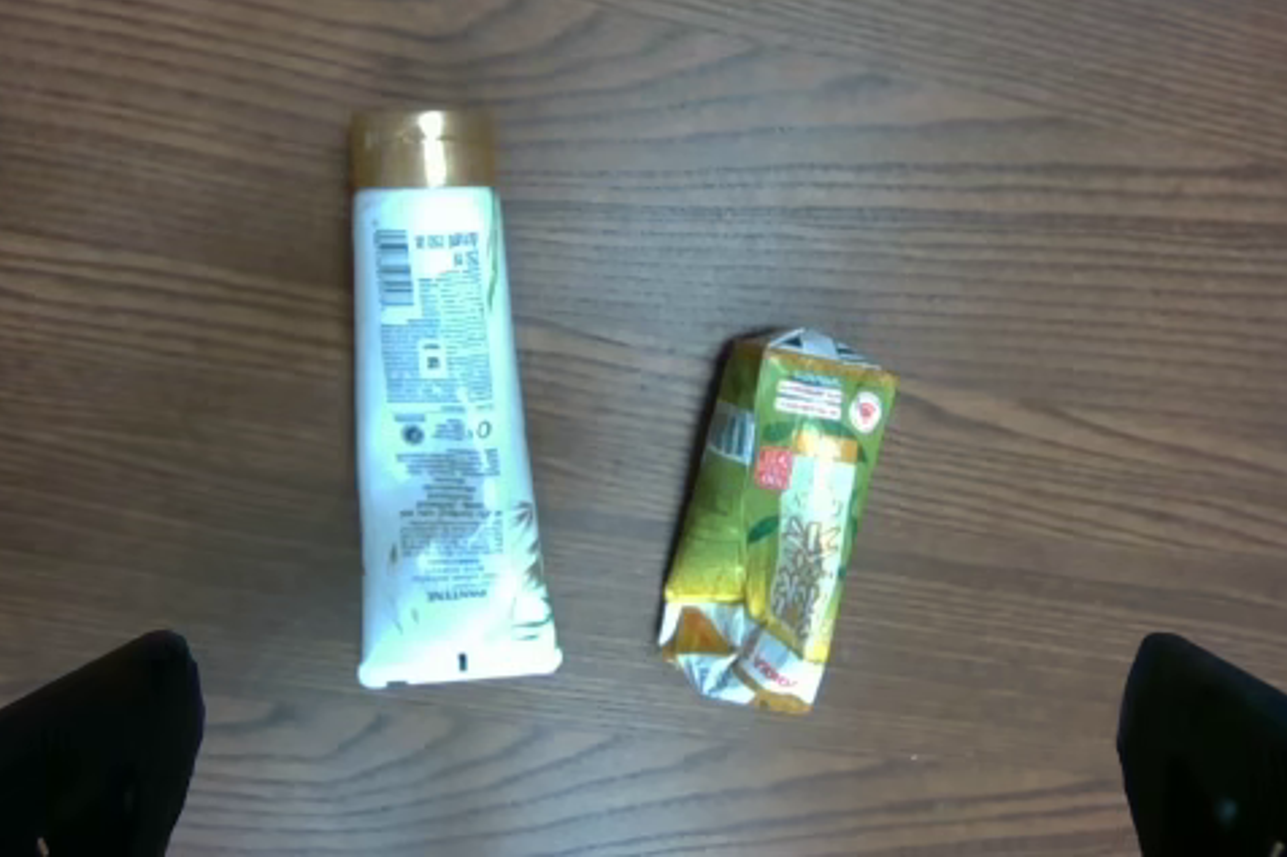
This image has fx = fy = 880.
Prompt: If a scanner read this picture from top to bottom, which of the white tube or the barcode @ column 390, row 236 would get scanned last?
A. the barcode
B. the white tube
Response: B

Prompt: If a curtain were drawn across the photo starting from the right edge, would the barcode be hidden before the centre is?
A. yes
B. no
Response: B

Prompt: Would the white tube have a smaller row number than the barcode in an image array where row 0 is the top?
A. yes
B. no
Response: B

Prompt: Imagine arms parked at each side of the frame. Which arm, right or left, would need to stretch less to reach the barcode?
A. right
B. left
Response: B

